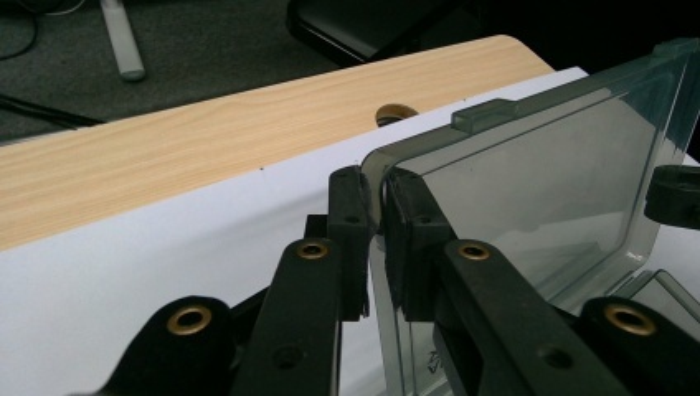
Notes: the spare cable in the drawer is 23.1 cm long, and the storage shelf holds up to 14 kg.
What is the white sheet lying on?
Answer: The white sheet is lying on the light wooden table.
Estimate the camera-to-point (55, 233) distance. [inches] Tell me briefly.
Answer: The camera is 8.9 inches from point (55, 233).
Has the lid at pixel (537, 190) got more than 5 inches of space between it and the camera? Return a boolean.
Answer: True
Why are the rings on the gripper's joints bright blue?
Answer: The rings on the gripper's joints are not blue; they are a brassy gold colour.
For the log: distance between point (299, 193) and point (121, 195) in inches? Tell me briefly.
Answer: It comes to 4.9 inches.
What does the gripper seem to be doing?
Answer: Gripping a clear plastic lid
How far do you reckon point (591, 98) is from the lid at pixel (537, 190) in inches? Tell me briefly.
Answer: Estimated: 1.9 inches.
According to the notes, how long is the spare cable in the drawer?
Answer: 23.1 cm
